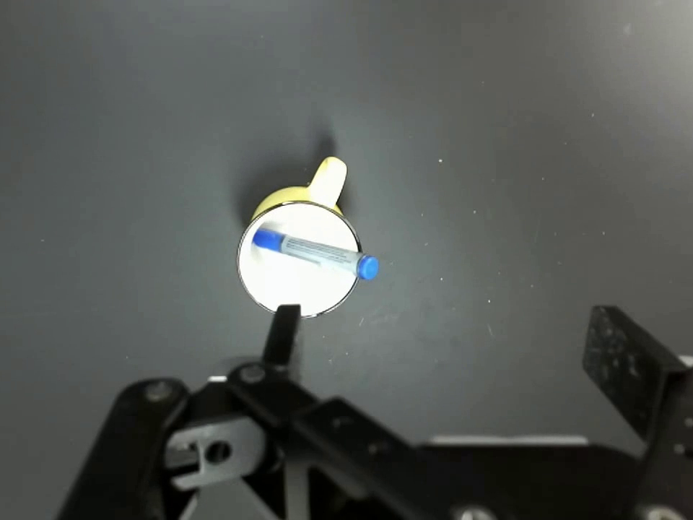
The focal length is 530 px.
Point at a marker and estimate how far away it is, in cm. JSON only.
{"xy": [325, 255], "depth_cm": 40.1}
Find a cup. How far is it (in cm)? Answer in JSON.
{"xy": [299, 211], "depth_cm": 39.1}
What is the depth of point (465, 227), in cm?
50.1
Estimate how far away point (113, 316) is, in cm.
48.9
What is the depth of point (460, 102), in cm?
46.2
